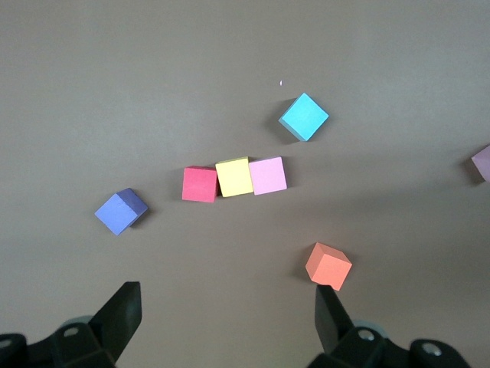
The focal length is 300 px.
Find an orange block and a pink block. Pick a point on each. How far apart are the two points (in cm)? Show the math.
Orange block: pixel (329, 266), depth ~ 56.6 cm
Pink block: pixel (266, 172), depth ~ 53.8 cm
Difference across the image ~ 21.7 cm
Depth difference = 56.6 - 53.8 = 2.8 cm
Distance = sqrt(difference across the image**2 + depth difference**2) = sqrt(21.7**2 + 2.8**2) = 21.9 cm
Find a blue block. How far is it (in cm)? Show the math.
Position in the image: (305, 116)
Edges: (291, 131), (316, 104)
Size in pixels = sqrt((316 - 291)**2 + (131 - 104)**2) = 37 px
Real size ~ 6.5 cm
Depth = focal length * real size / size in pixels = 300 * 6.5 / 37 = 52.7 cm
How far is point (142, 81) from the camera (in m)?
0.575
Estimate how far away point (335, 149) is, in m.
0.594
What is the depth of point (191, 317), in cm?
64.8
